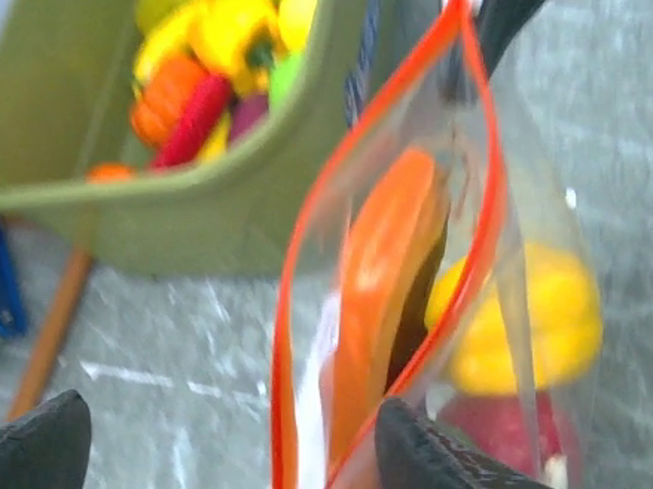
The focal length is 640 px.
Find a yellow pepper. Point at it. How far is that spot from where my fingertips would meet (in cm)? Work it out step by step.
Where the fingertips would meet: at (229, 406), depth ≈ 14.9 cm
Yellow pepper: at (232, 36), depth ≈ 49.0 cm
Ahead = object depth - fingertip depth = 49.0 - 14.9 = 34.1 cm
Right of the fingertips ≈ -1.2 cm
Down from the fingertips ≈ -24.3 cm
Straight-line distance = √(ahead² + right² + down²) = √(34.1² + (-1.2)² + (-24.3)²) = 41.9 cm
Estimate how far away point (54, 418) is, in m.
0.125
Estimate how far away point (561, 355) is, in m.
0.291
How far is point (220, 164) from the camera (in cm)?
33.2
